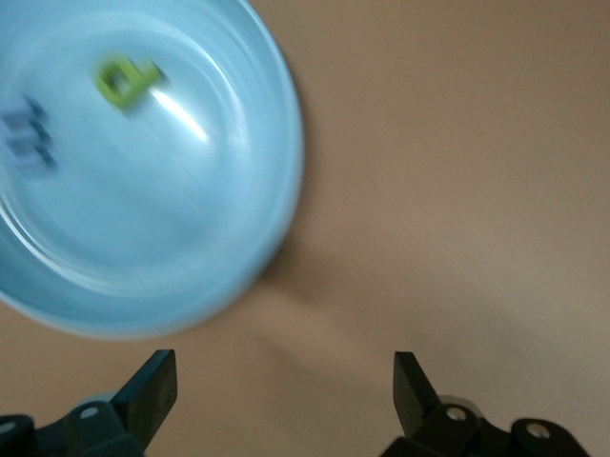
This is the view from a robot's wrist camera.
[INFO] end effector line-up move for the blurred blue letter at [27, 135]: Left 144 mm and up 112 mm
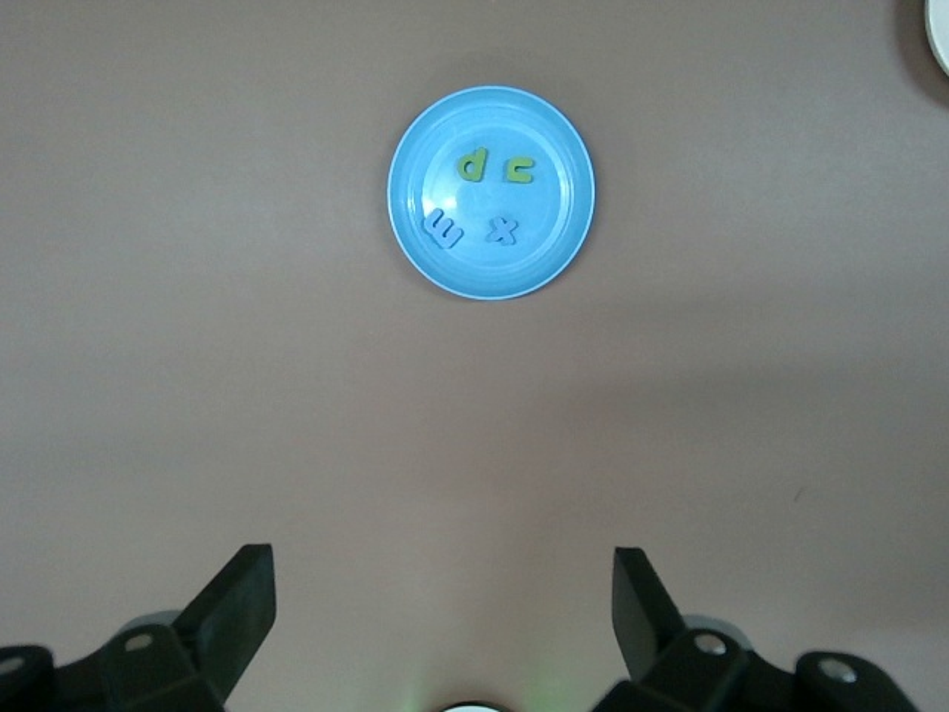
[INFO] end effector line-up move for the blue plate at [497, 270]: Right 28 mm and up 118 mm
